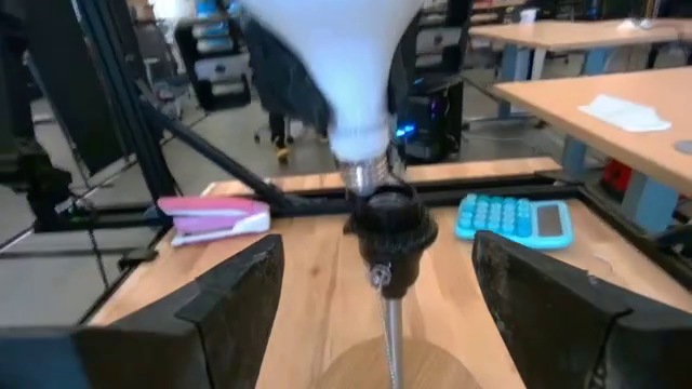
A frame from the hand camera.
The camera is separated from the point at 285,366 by 36 cm.
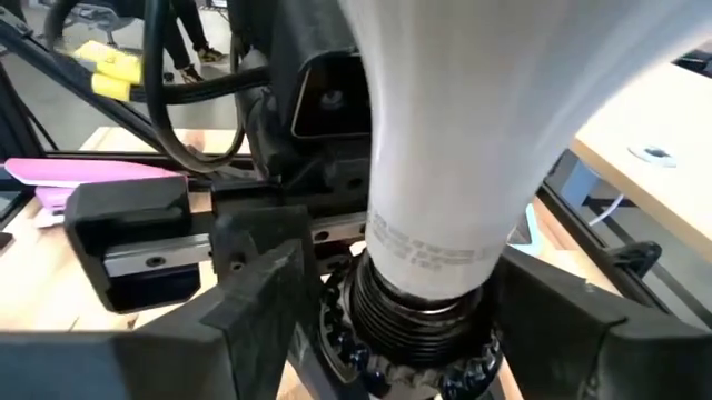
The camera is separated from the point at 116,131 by 61 cm.
